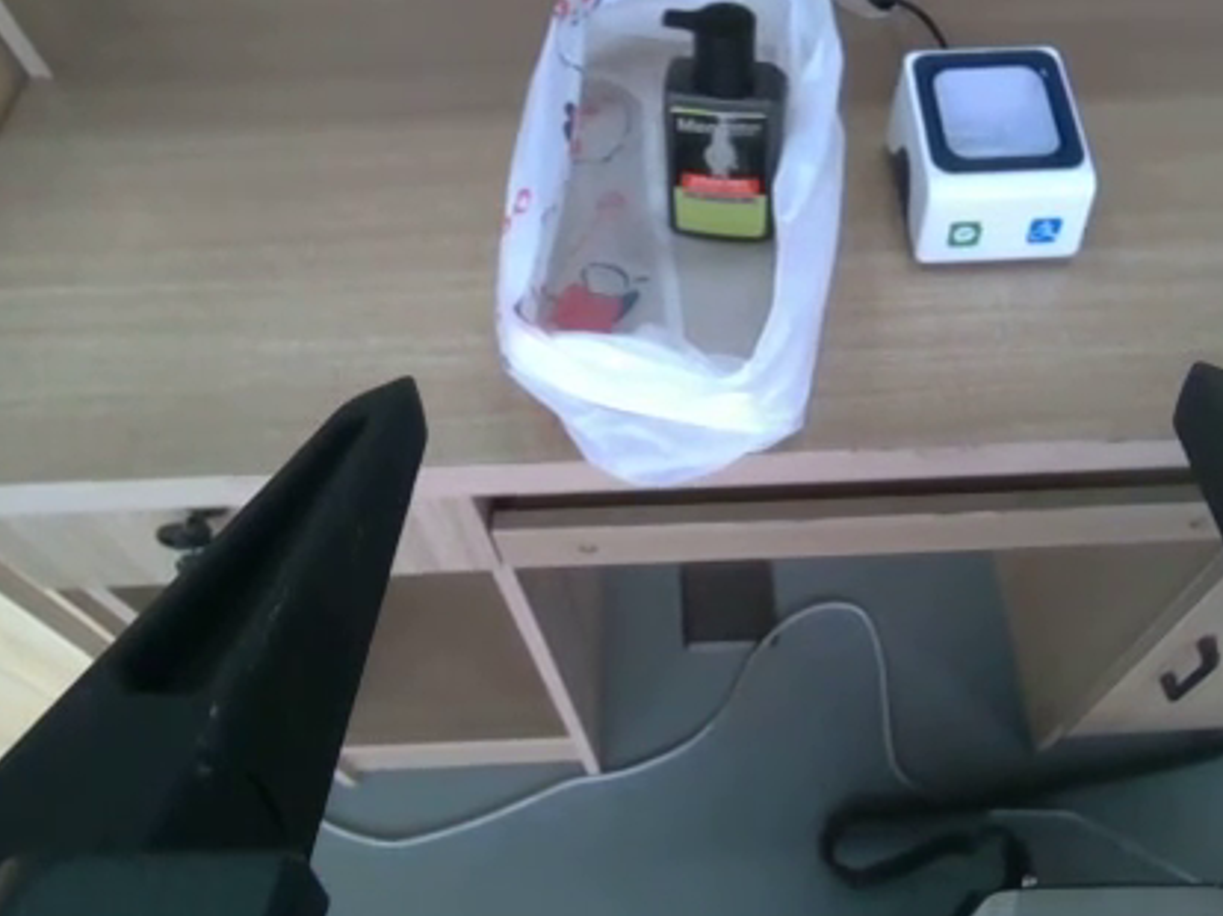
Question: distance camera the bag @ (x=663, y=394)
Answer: About 427 mm.

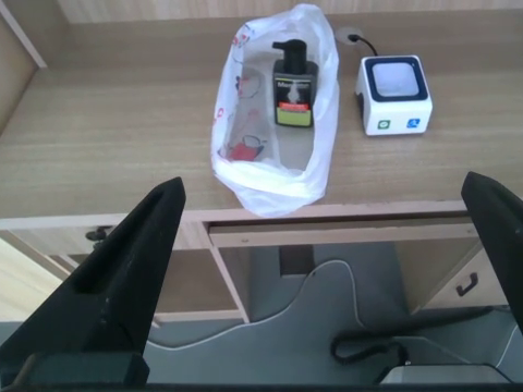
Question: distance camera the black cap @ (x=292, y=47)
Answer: About 469 mm.

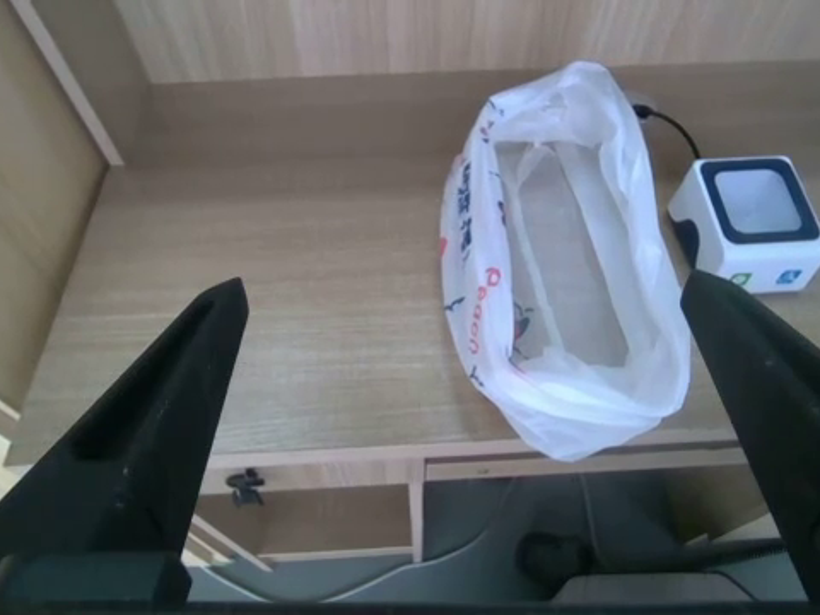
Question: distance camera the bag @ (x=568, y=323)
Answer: About 492 mm.

